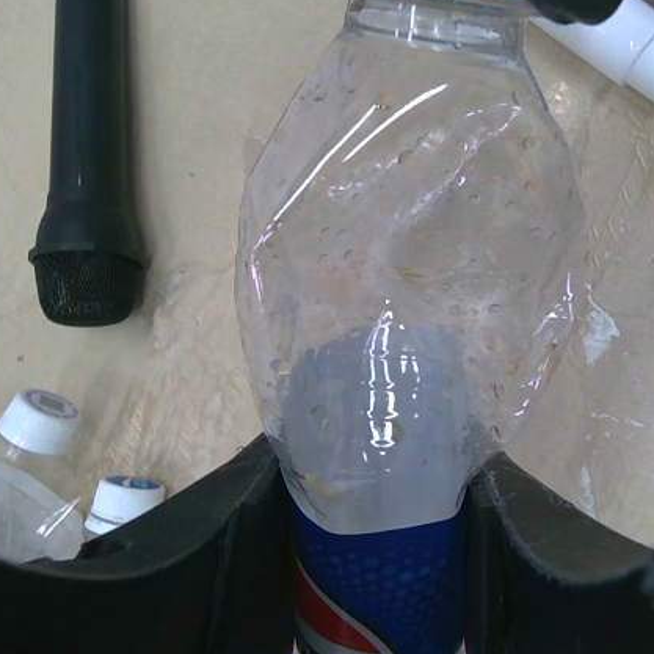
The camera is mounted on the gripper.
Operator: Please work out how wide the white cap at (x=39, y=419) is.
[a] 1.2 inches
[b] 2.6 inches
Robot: a
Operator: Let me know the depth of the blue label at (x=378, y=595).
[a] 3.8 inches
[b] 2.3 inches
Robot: a
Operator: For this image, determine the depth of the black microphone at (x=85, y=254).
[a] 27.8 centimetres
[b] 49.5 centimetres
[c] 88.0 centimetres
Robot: a
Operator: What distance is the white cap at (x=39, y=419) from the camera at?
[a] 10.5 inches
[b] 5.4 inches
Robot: a
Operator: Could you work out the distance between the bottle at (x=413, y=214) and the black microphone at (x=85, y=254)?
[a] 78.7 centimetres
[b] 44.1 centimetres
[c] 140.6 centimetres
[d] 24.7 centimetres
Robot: d
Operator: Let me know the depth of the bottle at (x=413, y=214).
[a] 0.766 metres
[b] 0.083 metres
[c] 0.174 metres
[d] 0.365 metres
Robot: b
